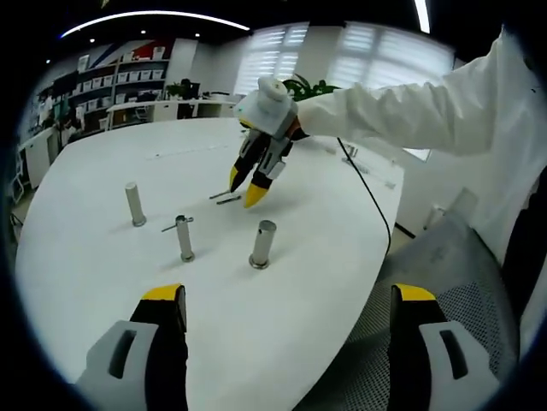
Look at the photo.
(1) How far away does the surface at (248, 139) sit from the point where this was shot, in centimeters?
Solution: 29.1 cm.
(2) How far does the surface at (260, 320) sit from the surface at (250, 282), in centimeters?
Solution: 5.1 cm.
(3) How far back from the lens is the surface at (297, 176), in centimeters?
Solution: 50.4 cm.
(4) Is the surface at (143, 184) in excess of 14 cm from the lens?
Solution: Yes.
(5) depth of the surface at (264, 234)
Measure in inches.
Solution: 7.6 in.
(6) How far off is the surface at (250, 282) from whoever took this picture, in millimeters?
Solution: 202 mm.
